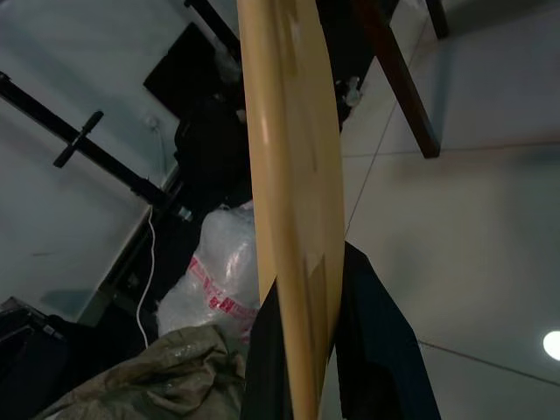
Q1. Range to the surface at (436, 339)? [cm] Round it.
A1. 68

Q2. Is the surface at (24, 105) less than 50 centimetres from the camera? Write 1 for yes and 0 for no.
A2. 0

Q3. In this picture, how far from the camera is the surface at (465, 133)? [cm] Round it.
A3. 90

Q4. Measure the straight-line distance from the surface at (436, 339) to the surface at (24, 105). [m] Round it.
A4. 1.33

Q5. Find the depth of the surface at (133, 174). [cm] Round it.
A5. 139

